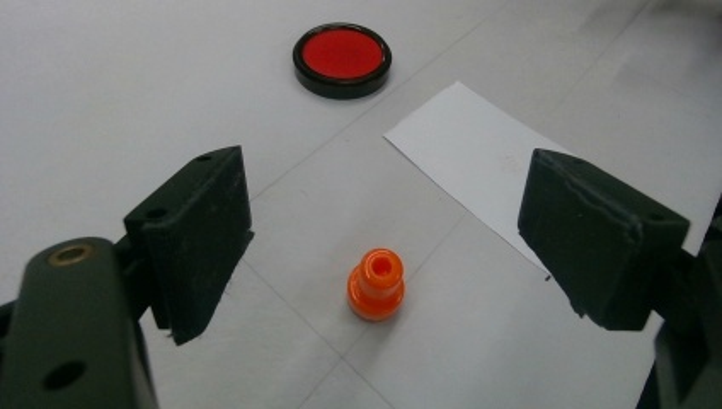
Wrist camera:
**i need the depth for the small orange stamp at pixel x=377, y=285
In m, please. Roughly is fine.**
roughly 0.14m

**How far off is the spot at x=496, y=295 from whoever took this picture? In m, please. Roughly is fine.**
roughly 0.18m

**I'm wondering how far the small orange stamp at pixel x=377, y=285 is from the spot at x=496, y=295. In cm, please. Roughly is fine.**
roughly 7cm

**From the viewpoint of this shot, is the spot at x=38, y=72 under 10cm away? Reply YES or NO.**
NO

